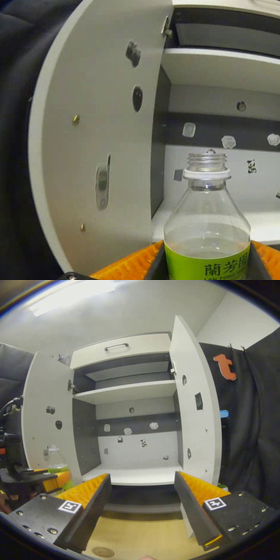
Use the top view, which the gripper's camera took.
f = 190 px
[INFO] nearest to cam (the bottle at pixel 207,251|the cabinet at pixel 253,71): the bottle
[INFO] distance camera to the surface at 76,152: 143 mm
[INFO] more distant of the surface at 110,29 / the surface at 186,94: the surface at 186,94
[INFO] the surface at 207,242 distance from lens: 91 mm
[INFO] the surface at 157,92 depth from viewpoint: 439 mm
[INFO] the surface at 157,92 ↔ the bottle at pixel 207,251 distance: 406 mm
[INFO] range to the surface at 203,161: 114 mm
